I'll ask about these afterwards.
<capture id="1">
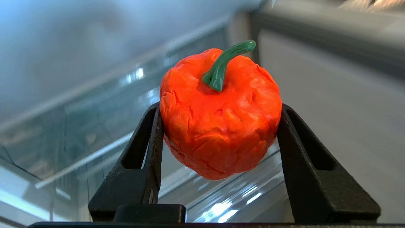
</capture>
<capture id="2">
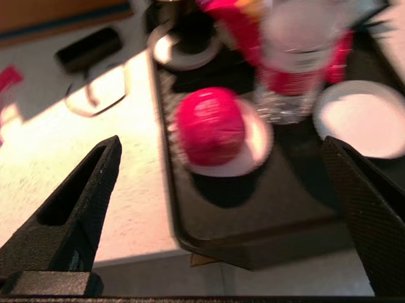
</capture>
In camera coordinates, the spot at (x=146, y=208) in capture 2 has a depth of 12 in.
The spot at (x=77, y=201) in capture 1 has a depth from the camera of 18 in.
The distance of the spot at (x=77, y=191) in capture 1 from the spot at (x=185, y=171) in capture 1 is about 10 in.
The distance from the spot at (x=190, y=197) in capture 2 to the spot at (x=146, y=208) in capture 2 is 2 in.
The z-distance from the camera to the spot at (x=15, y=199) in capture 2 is 13 in.
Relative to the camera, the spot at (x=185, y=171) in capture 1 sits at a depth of 19 in.
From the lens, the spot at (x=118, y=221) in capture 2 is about 12 in away.
